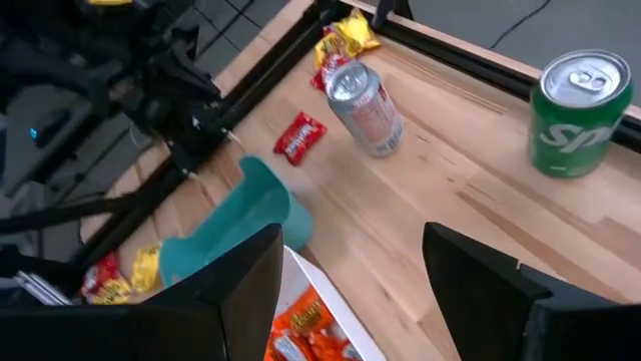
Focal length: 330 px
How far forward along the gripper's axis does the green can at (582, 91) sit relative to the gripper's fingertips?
156 mm

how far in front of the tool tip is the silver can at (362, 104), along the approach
269 mm

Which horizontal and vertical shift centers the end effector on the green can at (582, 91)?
182 mm to the right, 33 mm up

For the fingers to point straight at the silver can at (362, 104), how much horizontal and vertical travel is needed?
27 mm to the right, 8 mm up

